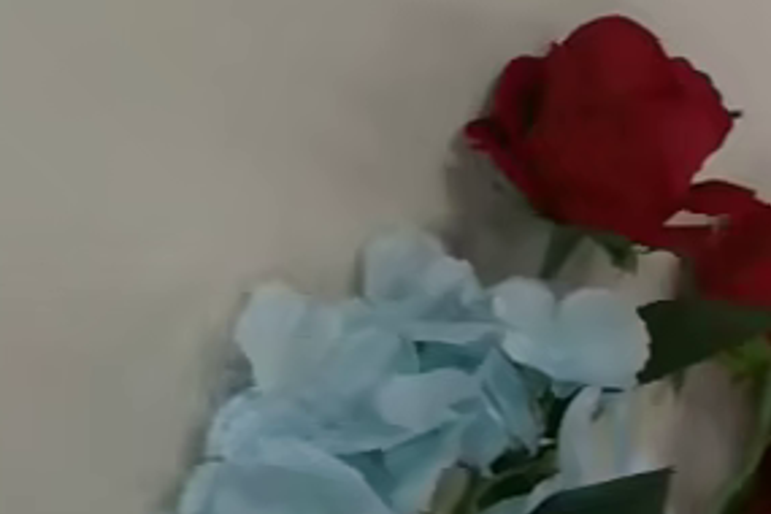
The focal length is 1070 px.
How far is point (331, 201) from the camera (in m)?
0.342
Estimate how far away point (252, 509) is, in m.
0.288
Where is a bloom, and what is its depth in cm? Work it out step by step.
Pixel: (607, 125)
Opposite edges: (543, 211), (658, 44)
Apparent span = sqrt((658 - 543)^2 + (211 - 44)^2) = 203 px
Real span ≈ 6.2 cm
Depth = focal length * real span / apparent span = 1070 * 6.2 / 203 = 32.7 cm
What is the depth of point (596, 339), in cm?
30.9
